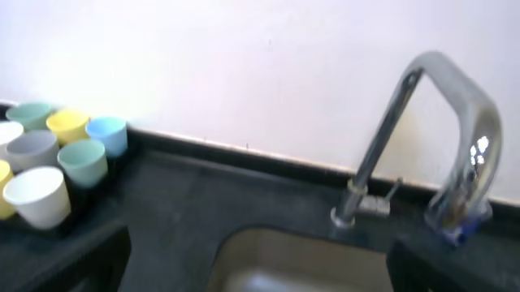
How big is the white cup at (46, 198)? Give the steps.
True size ~ 9.9 cm
Opposite edges: (21, 173), (65, 217)
Size in pixels = sqrt((65 - 21)**2 + (217 - 173)**2) = 62 px
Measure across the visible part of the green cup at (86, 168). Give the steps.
True size ~ 9.5 cm
Opposite edges: (77, 141), (92, 186)
Size in pixels = sqrt((92 - 77)**2 + (186 - 141)**2) = 47 px
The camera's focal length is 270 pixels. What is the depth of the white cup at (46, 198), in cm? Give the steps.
Depth = focal length * true size / size in pixels = 270 * 9.9 / 62 = 43.1 cm
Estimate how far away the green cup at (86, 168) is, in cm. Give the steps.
Depth = focal length * true size / size in pixels = 270 * 9.5 / 47 = 54.6 cm
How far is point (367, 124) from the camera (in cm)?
54.4
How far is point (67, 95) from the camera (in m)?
0.631
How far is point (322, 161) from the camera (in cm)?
61.6
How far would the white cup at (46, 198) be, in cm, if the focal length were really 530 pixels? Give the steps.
Depth = focal length * true size / size in pixels = 530 * 9.9 / 62 = 84.6 cm
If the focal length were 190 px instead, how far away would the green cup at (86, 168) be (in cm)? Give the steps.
Depth = focal length * true size / size in pixels = 190 * 9.5 / 47 = 38.4 cm
